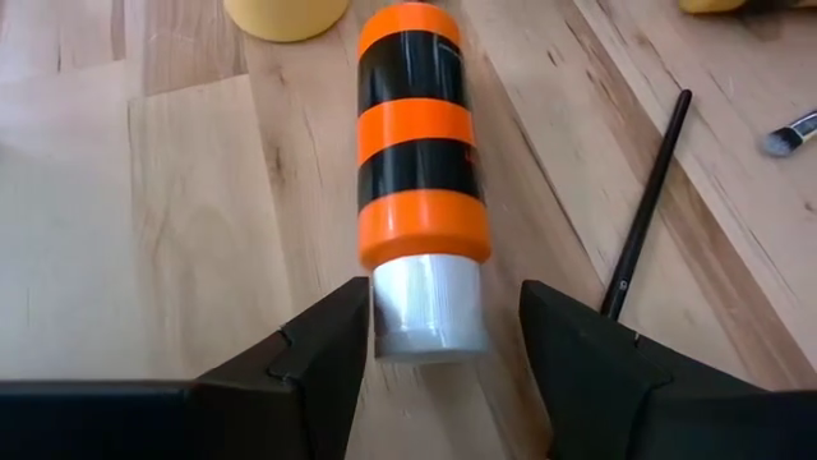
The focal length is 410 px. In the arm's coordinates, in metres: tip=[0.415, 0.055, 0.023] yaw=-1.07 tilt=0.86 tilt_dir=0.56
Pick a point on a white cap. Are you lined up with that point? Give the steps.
White cap: pixel (429, 330)
Spot straight below the gripper: (449, 305)
Error right in the picture ≈ -0.004 m
Error up in the picture ≈ -0.012 m
Picture right, in the arm's axes = (cos(yaw), sin(yaw)) = (cos(-1.07), sin(-1.07)) = (0.480, -0.877)
Picture up, in the arm's axes = (-sin(yaw), cos(yaw)) = (0.877, 0.480)
Move = error right × picture right + error up × picture up = -0.004 × (0.480, -0.877) + (-0.012) × (0.877, 0.480) = (-0.012, -0.002) m
Target = tip + move = (0.415, 0.055) + (-0.012, -0.002) = (0.403, 0.053) m
Length of the move = √((-0.012)² + (-0.002)²) = 0.012 m
Lined up (within 0.02 m)? 0.012 < 0.02, so yes
